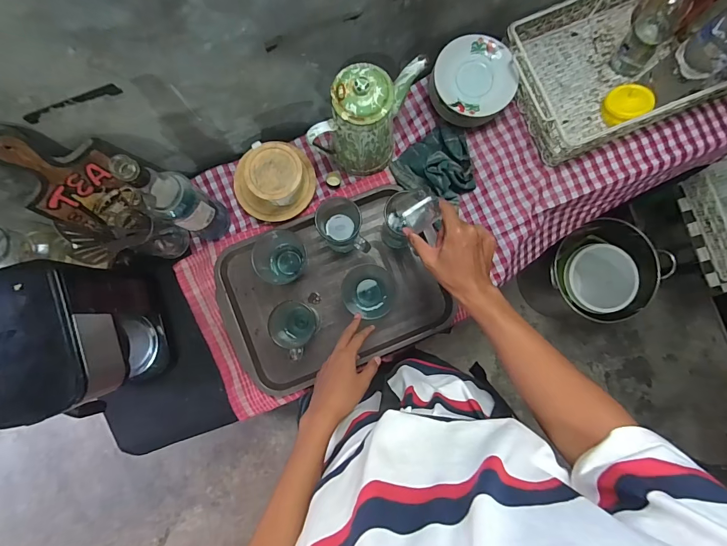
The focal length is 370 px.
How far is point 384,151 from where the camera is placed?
683mm

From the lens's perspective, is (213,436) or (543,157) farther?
(213,436)

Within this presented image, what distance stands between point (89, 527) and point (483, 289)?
1700mm

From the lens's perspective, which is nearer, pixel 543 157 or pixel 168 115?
pixel 168 115

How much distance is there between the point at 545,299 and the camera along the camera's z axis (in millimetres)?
1497

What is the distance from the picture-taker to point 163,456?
4.539 feet

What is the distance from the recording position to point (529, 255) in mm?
776

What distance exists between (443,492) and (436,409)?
15.8cm

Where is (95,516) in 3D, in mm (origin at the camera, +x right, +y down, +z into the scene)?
(-981, 891, 1349)

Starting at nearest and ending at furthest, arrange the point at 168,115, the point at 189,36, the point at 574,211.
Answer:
the point at 189,36, the point at 168,115, the point at 574,211

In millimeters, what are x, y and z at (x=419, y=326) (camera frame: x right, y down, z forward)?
(110, 104, 718)

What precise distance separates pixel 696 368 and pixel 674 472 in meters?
1.603

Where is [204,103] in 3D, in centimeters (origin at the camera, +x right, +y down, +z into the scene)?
(-25.9, -27.6, 59.9)

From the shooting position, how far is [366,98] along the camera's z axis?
550 mm

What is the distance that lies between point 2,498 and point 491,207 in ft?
6.356

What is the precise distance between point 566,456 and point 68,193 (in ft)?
2.537

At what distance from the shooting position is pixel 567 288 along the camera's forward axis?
47.98 inches

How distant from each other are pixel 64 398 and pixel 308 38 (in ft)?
1.939

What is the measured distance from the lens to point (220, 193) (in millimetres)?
745

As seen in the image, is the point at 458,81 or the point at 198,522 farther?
the point at 198,522

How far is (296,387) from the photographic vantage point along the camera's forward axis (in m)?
0.709

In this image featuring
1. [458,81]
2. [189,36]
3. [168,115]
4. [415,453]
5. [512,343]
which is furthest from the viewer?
[458,81]

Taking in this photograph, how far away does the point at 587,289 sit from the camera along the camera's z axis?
134.6 cm
